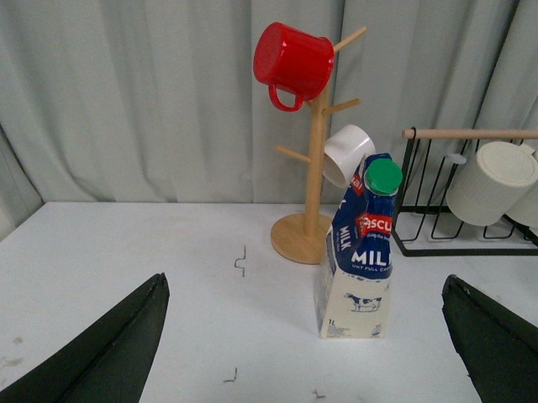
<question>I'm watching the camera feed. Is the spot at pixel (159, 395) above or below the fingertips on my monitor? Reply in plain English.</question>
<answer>In the camera image, the spot at pixel (159, 395) is below the fingertips.</answer>
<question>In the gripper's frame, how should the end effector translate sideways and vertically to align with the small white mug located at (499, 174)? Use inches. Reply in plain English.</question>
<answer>The in-plane displacement from the gripper axis to the small white mug located at (499, 174) amounts to 10.9 inches right and 4.0 inches down.</answer>
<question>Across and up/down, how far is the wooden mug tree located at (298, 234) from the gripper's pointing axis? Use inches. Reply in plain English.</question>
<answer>The in-plane displacement from the gripper axis to the wooden mug tree located at (298, 234) amounts to 1.5 inches right and 9.2 inches down.</answer>
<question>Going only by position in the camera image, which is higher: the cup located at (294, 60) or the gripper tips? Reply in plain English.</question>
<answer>The cup located at (294, 60) is higher in the camera image.</answer>
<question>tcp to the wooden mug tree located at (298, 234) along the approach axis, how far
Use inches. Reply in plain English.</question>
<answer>Depth-wise, along the approach, the wooden mug tree located at (298, 234) lies in front of the fingers by 14.1 inches.</answer>
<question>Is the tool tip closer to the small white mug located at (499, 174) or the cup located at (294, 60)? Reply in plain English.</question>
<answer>Weighing the small white mug located at (499, 174) against the cup located at (294, 60), the one closer to the hand is the cup.</answer>
